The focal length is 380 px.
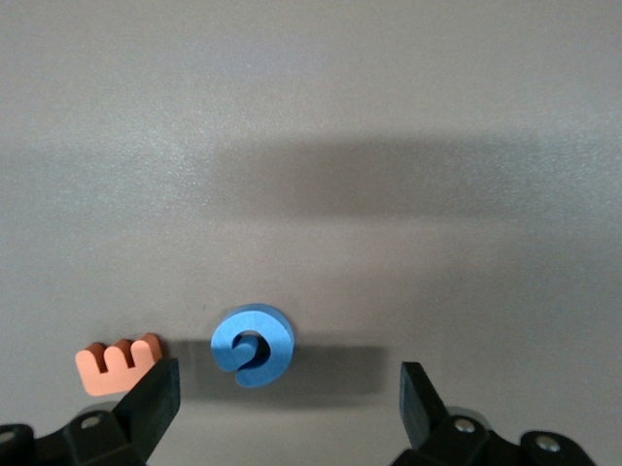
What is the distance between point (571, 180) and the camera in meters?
0.145

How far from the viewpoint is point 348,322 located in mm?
155

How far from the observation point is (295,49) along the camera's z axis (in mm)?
137

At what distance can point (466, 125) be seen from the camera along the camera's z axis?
142 millimetres

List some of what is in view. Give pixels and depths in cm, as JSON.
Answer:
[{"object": "orange letter", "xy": [119, 362], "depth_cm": 15.2}, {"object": "round blue letter", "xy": [254, 346], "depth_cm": 15.1}]

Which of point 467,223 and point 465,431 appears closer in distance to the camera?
point 465,431

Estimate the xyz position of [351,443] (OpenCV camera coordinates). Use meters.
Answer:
(0.016, 0.091, 0.165)

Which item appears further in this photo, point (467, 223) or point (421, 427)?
point (467, 223)

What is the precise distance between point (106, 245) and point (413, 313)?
12.7cm

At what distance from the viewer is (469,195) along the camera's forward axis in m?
0.146

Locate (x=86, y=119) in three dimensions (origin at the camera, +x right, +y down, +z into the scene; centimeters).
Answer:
(-8.6, -4.4, 14.1)

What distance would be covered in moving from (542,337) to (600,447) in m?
0.059

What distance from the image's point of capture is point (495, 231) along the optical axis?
5.85 inches

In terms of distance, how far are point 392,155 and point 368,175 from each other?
0.011m

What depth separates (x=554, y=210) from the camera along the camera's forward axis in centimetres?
14.7

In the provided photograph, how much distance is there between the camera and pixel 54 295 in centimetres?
15.3

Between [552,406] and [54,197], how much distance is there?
0.734 ft
